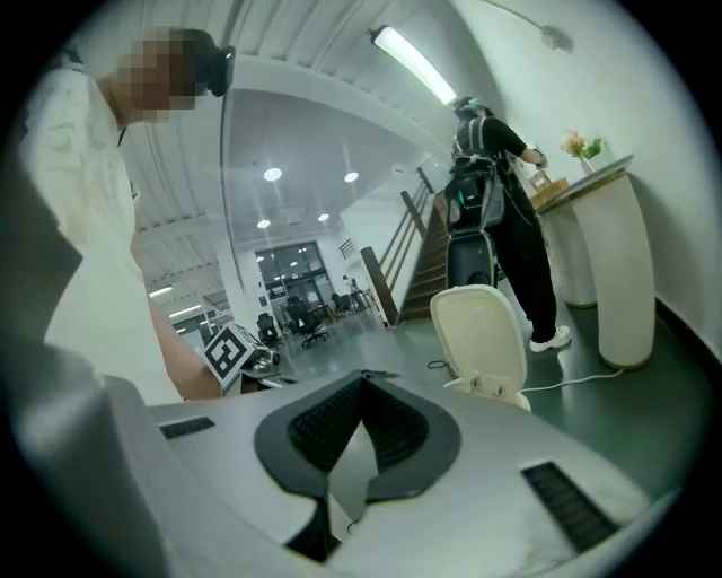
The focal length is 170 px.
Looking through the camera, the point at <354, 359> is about 204.2cm away.
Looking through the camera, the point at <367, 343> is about 244.1cm away.
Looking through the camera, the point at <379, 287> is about 273.4cm away.
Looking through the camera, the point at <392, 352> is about 177.6cm away.
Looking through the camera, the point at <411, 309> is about 265.6cm away.
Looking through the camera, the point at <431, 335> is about 172.2cm away.
